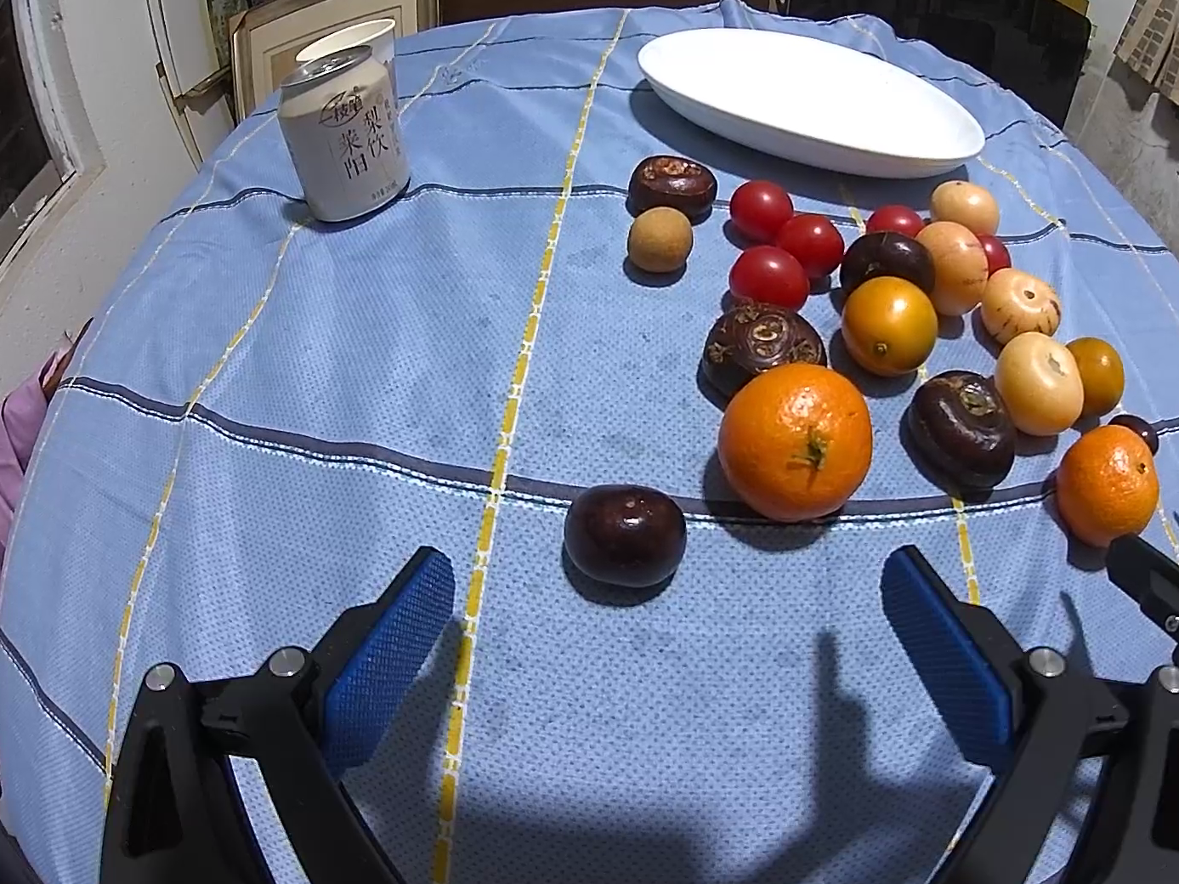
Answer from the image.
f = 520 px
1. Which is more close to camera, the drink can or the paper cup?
drink can
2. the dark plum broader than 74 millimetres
nope
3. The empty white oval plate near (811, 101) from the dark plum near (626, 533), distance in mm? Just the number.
372
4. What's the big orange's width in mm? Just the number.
45
